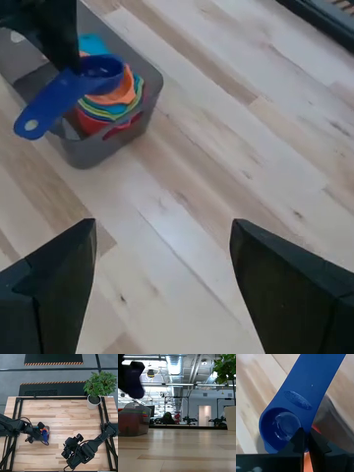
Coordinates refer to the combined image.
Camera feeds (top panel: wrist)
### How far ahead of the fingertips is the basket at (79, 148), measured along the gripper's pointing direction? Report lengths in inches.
9.7 in more.

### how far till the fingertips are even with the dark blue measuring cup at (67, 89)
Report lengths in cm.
Something like 19.1 cm.

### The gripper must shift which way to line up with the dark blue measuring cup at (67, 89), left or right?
Should be left.

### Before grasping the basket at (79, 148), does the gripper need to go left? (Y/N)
Y

